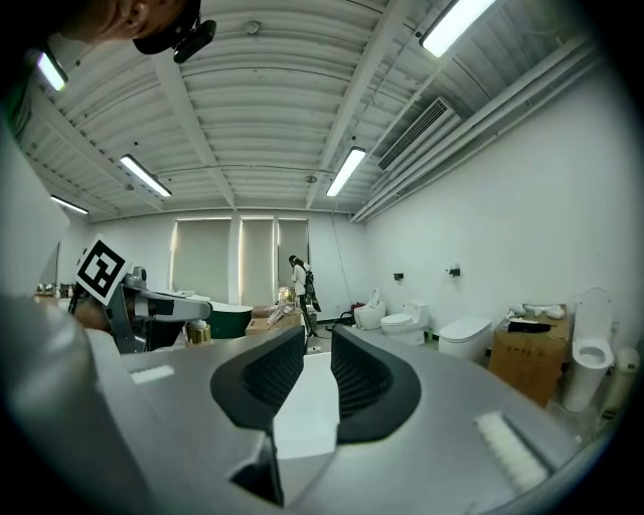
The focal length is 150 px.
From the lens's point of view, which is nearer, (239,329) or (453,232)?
(453,232)

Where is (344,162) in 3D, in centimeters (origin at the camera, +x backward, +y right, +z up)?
(-187.8, 37.7, 118.3)

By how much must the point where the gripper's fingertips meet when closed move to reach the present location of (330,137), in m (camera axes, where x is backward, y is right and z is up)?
(-1.570, 0.183, 1.486)

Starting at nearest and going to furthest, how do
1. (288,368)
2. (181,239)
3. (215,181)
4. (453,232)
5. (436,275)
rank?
(288,368) < (453,232) < (436,275) < (215,181) < (181,239)

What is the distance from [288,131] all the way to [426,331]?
3499 millimetres

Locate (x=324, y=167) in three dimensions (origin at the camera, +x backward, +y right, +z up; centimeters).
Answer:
(-217.0, 12.0, 126.6)

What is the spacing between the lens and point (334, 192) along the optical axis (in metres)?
2.664

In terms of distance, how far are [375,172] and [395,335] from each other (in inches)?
107.32

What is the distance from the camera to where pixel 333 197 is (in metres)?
3.440

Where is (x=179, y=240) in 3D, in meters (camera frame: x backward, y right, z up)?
(-3.071, -3.444, 0.229)

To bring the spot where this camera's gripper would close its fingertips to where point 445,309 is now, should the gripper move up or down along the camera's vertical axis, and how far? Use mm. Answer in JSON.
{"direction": "down", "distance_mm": 819}

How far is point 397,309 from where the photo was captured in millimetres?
2750

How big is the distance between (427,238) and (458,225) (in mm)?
569

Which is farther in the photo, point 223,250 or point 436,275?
point 223,250

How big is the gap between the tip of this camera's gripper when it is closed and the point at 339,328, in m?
0.025

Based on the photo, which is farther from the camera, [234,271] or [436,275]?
[234,271]

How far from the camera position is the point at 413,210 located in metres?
2.423

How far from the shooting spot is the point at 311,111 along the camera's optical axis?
4.521 feet

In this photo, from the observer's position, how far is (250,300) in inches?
127.94

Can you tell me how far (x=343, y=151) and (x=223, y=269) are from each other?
337.9cm

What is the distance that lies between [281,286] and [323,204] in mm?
2222

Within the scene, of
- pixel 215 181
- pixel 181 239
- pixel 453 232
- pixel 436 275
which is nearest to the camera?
pixel 453 232

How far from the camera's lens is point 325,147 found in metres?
1.884

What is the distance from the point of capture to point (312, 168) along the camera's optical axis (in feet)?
7.884

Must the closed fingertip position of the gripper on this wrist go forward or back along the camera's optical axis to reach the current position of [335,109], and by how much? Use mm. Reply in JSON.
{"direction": "forward", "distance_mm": 1252}

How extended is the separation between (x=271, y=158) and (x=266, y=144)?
0.975ft

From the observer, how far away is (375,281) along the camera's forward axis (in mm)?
3533
